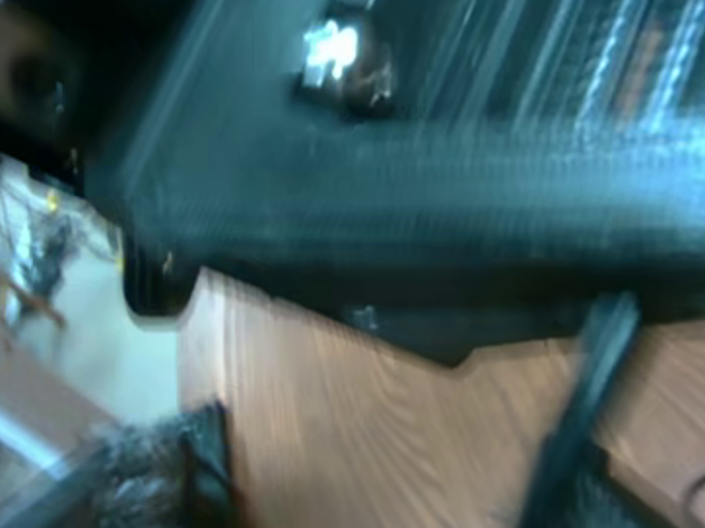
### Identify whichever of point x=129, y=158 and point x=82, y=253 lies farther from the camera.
I'd go with point x=82, y=253.

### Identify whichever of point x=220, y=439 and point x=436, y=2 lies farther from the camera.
I'd go with point x=220, y=439.

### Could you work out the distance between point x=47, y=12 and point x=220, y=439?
It comes to 26.7 inches.

